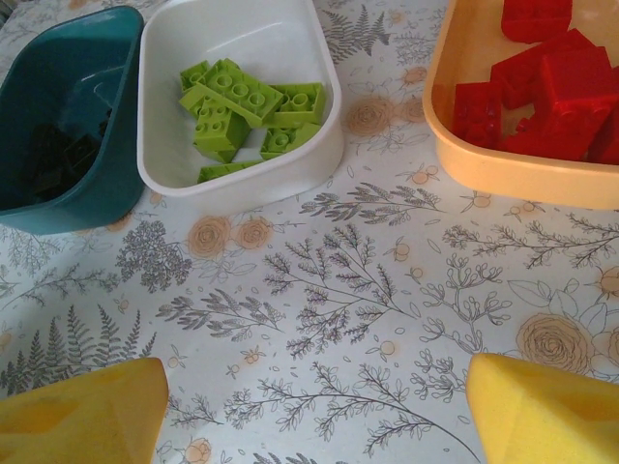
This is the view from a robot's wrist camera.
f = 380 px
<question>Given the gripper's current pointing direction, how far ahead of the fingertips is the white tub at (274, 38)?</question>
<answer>About 380 mm along the axis.</answer>
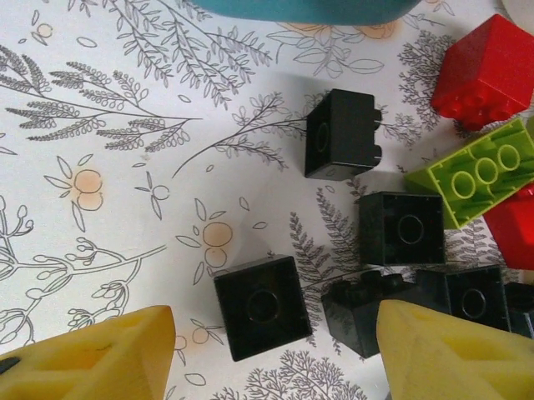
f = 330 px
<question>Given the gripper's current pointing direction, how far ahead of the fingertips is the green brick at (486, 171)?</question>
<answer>About 81 mm along the axis.</answer>
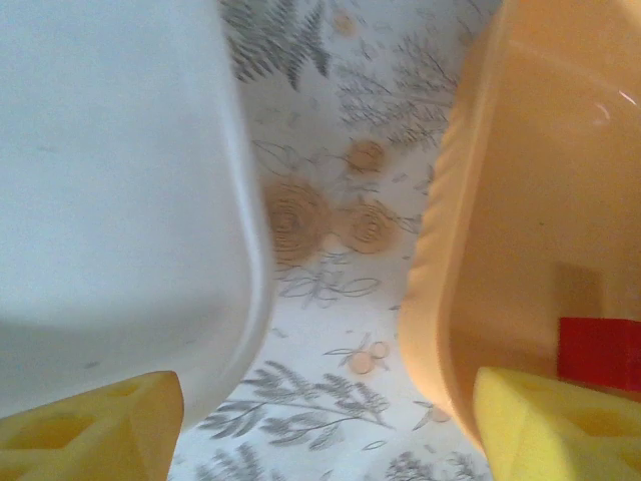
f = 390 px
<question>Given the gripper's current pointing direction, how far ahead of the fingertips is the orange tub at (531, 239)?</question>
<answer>About 129 mm along the axis.</answer>
